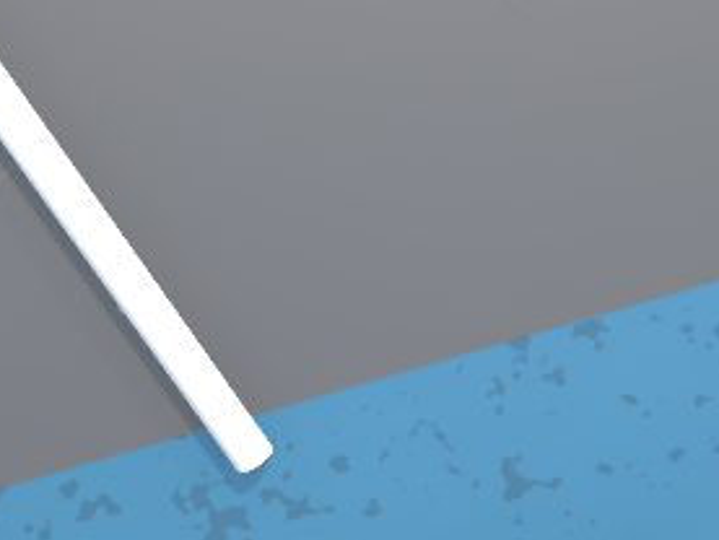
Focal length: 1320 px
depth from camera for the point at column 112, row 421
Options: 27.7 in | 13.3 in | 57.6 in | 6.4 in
6.4 in
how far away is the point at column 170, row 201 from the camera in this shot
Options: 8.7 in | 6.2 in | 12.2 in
6.2 in
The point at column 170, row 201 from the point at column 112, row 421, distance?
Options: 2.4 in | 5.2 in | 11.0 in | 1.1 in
1.1 in
